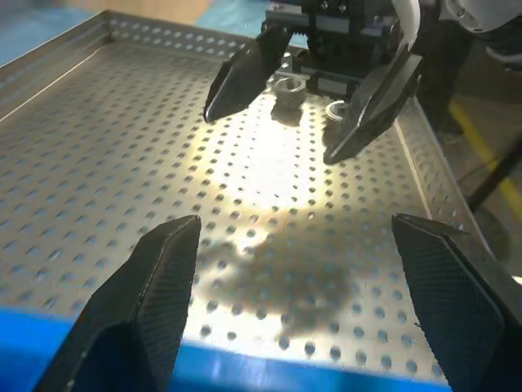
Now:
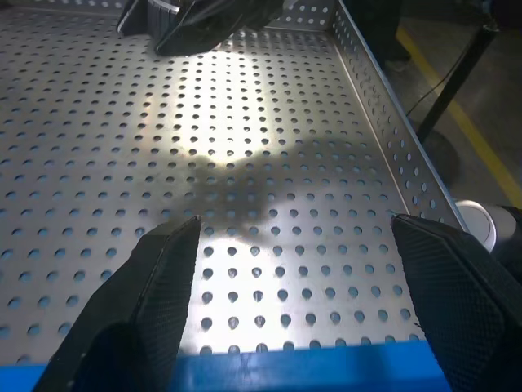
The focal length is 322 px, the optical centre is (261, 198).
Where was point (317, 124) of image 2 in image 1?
[365, 182]
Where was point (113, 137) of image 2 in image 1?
[170, 165]
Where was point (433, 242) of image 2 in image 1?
on the gripper
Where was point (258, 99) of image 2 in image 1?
[310, 150]
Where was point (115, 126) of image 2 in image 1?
[173, 155]
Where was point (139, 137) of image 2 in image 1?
[193, 168]
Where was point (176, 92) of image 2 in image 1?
[234, 133]
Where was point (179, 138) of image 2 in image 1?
[229, 175]
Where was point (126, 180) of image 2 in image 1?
[175, 205]
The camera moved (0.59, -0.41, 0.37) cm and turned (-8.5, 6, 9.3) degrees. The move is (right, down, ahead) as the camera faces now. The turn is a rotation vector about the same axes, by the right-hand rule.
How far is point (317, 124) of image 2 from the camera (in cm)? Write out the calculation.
Same point in image 1: (365, 182)
Lens distortion: small
Corrected for the turn = (365, 182) rotated by (8.5, -6, -9.3) degrees = (323, 121)
Parallax in x = 323 − 317 = 6 px, too small to triangulate
Depth ≈ 30.1 cm
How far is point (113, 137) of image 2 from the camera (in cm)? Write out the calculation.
Same point in image 1: (170, 165)
Lens distortion: small
Corrected for the turn = (170, 165) rotated by (8.5, -6, -9.3) degrees = (121, 133)
Parallax in x = 121 − 113 = 8 px, too small to triangulate
Depth ≈ 26.5 cm
